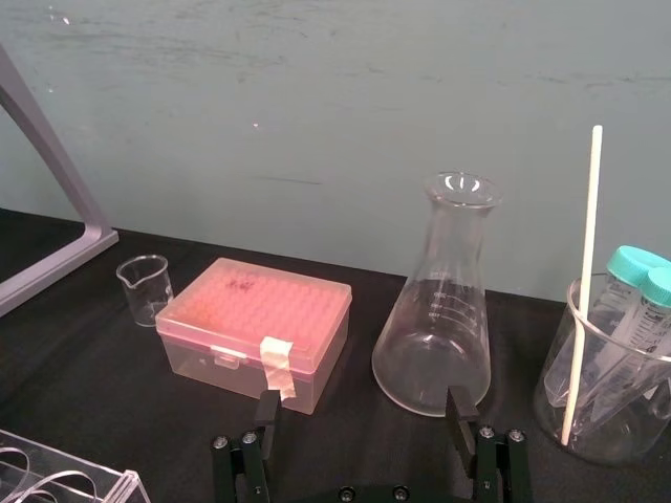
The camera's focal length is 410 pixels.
(1) Locate the Erlenmeyer flask and estimate the distance from the camera (meters).
Solution: column 434, row 313, 0.249 meters
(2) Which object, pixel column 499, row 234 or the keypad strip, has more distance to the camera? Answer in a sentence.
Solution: I don't see any keypad strip in this image.
